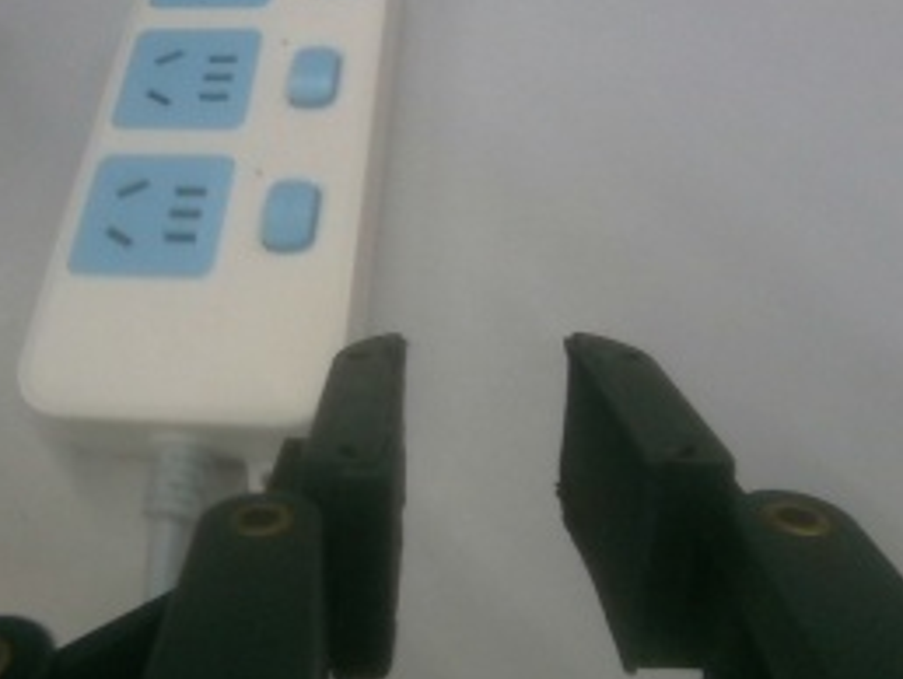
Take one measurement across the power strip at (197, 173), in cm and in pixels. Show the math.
Physical size ≈ 7.3 cm
Edge pixels: (92, 143), (371, 225)
Size in the image = √((371 − 92)² + (225 − 143)²) = 291 px
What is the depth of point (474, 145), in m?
0.216
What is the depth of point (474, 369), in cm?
18.7
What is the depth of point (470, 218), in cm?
20.5
